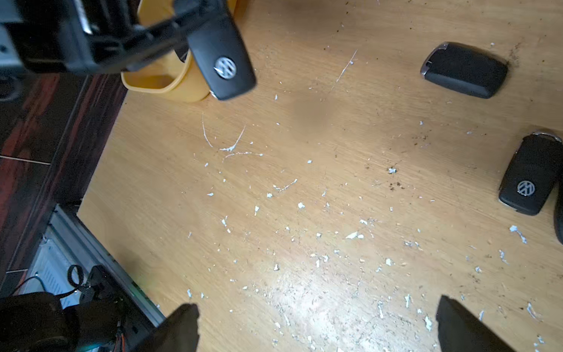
The camera's distance to the surface at x=463, y=340 comes out to 7.6 centimeters.
The straight-line distance between the surface at x=440, y=332 and the surface at x=463, y=340 is 1.3 centimeters.
In the depth comparison of the surface at x=301, y=207 and the surface at x=348, y=271, the closer one is the surface at x=348, y=271.
The surface at x=348, y=61 lies at roughly 31.5 centimeters from the camera.
